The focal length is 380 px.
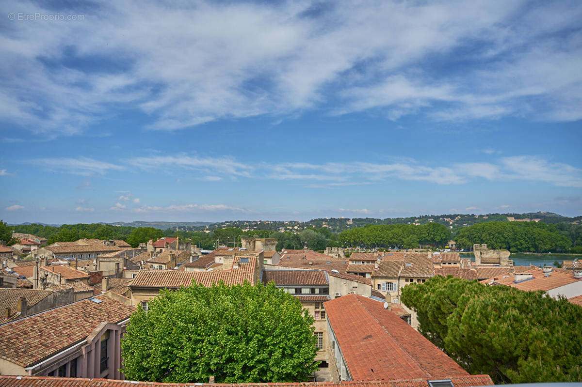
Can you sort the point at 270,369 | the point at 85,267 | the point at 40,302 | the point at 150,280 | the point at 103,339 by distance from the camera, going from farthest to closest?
the point at 85,267
the point at 150,280
the point at 40,302
the point at 103,339
the point at 270,369

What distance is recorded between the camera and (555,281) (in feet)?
84.3

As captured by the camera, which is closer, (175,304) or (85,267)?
(175,304)

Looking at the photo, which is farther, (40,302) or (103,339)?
(40,302)

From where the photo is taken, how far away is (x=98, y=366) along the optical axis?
1762 centimetres

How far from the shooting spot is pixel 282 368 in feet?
48.9

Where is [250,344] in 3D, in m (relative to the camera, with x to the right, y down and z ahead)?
(-1.57, 5.95, 14.80)

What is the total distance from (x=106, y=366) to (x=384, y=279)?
118 ft

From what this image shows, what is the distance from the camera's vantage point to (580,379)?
10711mm

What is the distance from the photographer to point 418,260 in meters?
51.9

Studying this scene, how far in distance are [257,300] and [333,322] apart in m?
6.08

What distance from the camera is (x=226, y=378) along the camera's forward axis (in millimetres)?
14461

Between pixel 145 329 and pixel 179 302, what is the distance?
1895 mm

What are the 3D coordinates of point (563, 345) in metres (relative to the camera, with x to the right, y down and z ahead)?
(8.77, 4.90, 12.09)

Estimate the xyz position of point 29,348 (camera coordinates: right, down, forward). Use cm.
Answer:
(-1003, 593, 1442)

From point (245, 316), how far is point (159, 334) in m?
3.55

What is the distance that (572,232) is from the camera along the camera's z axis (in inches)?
2442

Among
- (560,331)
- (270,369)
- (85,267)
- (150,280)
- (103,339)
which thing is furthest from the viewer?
(85,267)

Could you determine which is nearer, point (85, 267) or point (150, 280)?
point (150, 280)

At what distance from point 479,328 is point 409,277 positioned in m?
32.8

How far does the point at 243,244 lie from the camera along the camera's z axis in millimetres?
68812

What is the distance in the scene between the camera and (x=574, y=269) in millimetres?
34906

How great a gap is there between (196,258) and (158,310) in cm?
4972
